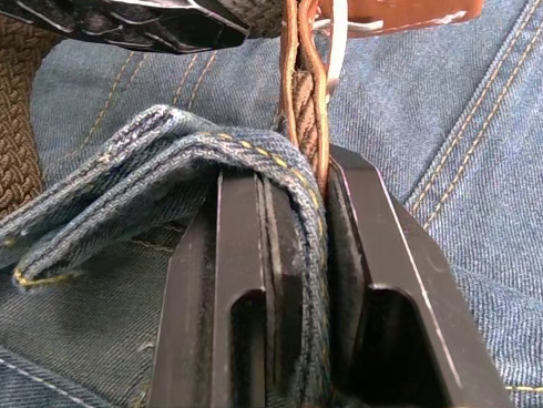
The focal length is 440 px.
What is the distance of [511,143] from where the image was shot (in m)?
0.146

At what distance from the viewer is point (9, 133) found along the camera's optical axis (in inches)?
4.46

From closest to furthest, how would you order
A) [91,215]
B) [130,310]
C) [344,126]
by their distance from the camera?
[91,215] → [130,310] → [344,126]

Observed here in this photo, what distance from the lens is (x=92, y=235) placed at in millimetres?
87

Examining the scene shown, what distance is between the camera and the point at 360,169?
0.073 metres

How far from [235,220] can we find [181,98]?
0.128 metres

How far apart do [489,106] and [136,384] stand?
142 millimetres

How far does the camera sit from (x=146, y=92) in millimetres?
181

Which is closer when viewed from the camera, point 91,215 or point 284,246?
point 284,246

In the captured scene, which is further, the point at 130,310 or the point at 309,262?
the point at 130,310

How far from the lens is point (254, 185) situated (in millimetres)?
66

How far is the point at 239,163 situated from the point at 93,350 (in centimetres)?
7.1

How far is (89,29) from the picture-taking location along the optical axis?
94 millimetres

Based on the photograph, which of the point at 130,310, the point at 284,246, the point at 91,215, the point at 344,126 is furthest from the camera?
the point at 344,126

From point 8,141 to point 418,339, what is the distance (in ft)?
0.364

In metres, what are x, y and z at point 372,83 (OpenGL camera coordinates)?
(0.038, 0.045, -0.164)

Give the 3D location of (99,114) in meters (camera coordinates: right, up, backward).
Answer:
(-0.072, 0.037, -0.177)

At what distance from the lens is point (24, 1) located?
0.086 meters

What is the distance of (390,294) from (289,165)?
2.4 cm

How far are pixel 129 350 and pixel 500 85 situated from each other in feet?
0.498

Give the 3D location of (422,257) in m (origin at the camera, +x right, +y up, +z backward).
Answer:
(0.021, -0.007, -0.062)

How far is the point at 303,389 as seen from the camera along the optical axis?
6.3 centimetres

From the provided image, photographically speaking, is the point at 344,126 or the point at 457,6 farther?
the point at 344,126
